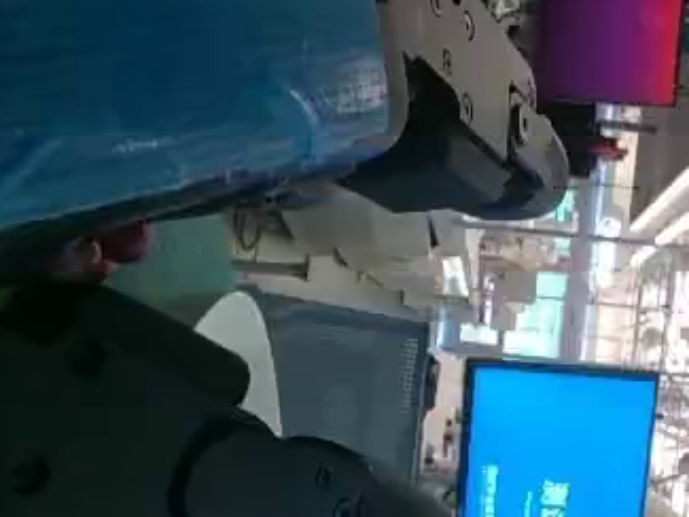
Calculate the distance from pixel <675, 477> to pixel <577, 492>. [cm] 399
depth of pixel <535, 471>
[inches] 55
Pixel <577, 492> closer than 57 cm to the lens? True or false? false
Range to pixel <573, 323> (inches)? 180
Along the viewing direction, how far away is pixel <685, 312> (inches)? 194
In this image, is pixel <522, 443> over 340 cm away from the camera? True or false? false
